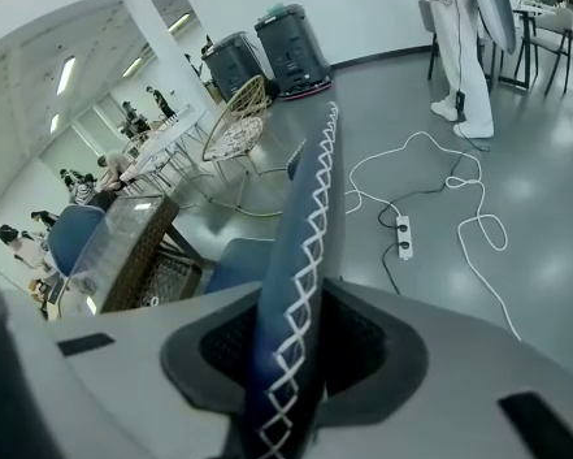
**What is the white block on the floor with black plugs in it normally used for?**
Powering several electrical devices

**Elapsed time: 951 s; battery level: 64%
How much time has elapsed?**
The elapsed time is 951 s.

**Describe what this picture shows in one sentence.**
A tilted view of a large indoor room with a grey floor, chairs, tables, several people, two big dark cases and a white cable on the floor, with a dark blue bar with white zigzag lacing in the foreground.

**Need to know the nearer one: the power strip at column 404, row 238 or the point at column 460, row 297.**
the point at column 460, row 297

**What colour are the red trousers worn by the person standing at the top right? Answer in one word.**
White

